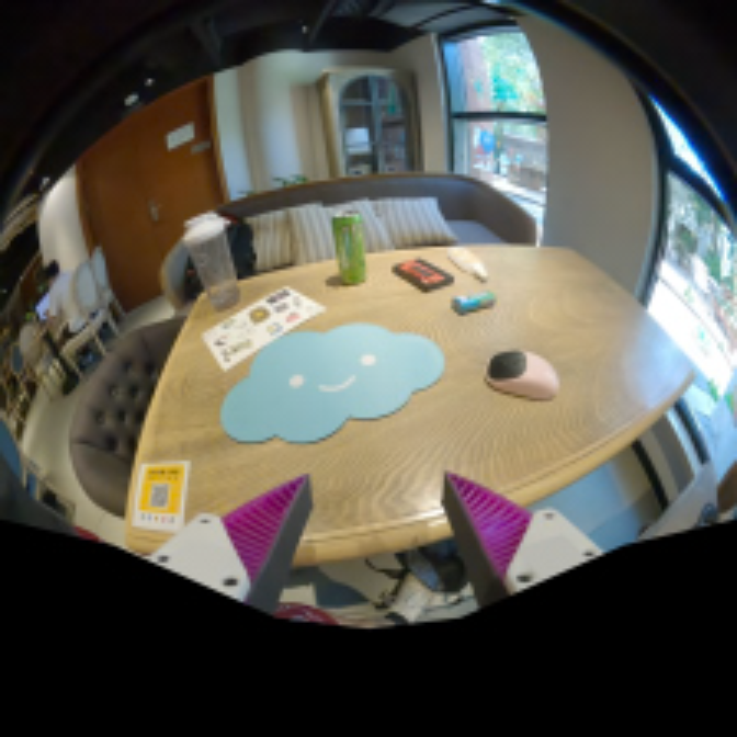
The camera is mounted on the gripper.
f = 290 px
Euclidean distance the pink mouse at <521, 373> to the oval wooden table at <495, 445>	0.104 m
the green cup at <350, 245> z distance from camera	0.519 m
lens-to-light blue cloud-shaped mouse mat at <330, 386> distance	0.383 m
pixel <324, 468>/the printed sheet at <258, 327> closer to camera	pixel <324, 468>
the yellow card at <156, 495> distance from lens	0.268 m
